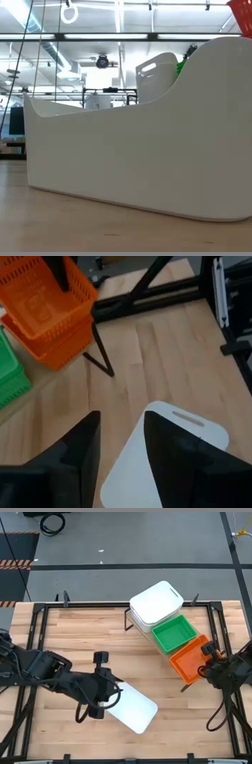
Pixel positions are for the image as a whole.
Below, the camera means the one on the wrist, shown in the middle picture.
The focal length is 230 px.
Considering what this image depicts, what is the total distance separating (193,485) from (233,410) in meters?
0.449

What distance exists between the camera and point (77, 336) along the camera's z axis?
0.383 meters

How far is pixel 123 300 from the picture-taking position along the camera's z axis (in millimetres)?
612

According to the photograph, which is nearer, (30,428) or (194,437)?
(194,437)

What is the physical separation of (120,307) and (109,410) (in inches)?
11.35

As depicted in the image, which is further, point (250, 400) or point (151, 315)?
point (151, 315)

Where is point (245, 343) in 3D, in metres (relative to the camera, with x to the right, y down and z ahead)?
(0.264, -0.086, 0.533)

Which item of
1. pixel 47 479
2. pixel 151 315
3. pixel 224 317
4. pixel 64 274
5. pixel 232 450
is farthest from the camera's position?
pixel 151 315

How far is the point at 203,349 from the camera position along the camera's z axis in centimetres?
55.1

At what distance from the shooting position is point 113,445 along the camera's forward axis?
18.39 inches

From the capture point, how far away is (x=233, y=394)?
0.485 metres

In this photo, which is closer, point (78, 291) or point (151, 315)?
point (78, 291)

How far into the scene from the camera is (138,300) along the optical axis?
0.658m

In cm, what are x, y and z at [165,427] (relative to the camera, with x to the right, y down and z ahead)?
(1.5, 1.7, 8.8)

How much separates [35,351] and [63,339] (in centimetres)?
4.7

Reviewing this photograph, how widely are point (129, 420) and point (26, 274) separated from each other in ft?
1.098

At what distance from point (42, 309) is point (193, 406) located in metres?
0.346

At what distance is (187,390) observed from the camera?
1.658 ft

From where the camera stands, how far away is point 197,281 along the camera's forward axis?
639 mm

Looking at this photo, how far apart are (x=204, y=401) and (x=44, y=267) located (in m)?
0.393

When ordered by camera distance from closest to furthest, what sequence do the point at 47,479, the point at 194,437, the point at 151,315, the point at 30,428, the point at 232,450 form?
1. the point at 47,479
2. the point at 194,437
3. the point at 232,450
4. the point at 30,428
5. the point at 151,315

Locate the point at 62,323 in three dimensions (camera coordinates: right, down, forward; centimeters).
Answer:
(-9.3, -8.6, 32.9)

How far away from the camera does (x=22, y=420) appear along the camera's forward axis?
52.6 cm
